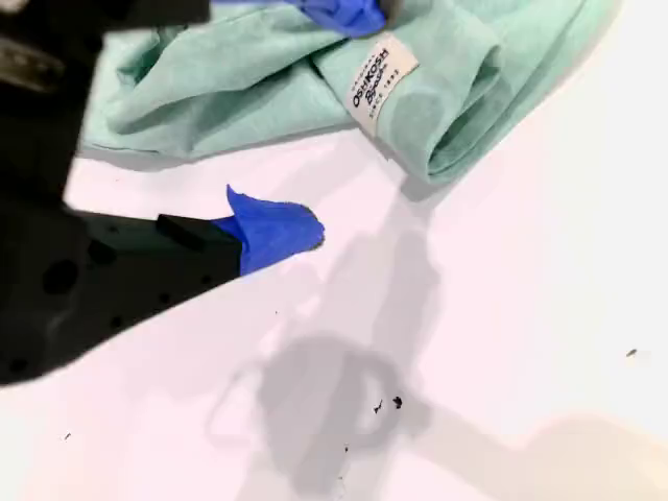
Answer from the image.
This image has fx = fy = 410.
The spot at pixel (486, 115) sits 6.0 in from the camera.
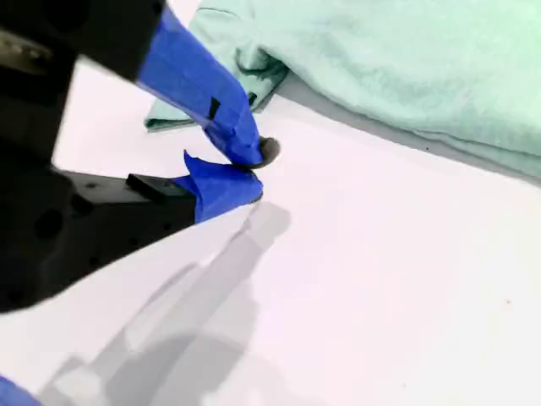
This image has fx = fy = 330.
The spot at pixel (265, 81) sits 7.7 in from the camera.
